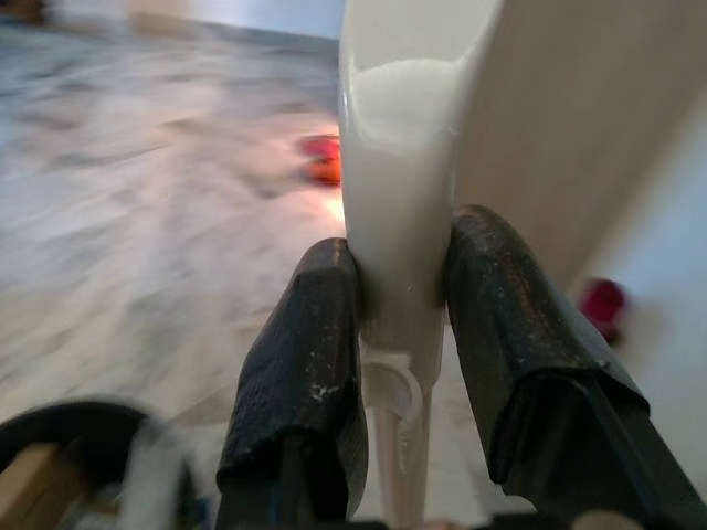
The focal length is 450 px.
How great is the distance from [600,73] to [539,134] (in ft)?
0.479

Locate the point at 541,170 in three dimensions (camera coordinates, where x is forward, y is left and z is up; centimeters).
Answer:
(82.9, -34.5, 16.6)

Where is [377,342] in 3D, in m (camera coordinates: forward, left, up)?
(0.093, -0.005, -0.017)

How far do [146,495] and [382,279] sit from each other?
0.499 metres

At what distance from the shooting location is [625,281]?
911mm

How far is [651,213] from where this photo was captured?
0.874 m

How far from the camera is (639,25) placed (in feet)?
2.575

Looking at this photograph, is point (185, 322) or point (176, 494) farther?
point (185, 322)

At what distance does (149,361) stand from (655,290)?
99.3 centimetres

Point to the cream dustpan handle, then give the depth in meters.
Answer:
(403, 166), 0.073 meters

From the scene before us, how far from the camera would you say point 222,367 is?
92.0 cm

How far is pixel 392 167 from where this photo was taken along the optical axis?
0.240 ft

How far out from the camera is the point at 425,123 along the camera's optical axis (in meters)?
0.071

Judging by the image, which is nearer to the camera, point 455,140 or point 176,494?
point 455,140

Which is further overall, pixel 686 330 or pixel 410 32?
pixel 686 330

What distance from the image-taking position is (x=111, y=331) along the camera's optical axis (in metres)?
0.943

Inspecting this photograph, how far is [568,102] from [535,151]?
0.325 ft

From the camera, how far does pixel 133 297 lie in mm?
1026
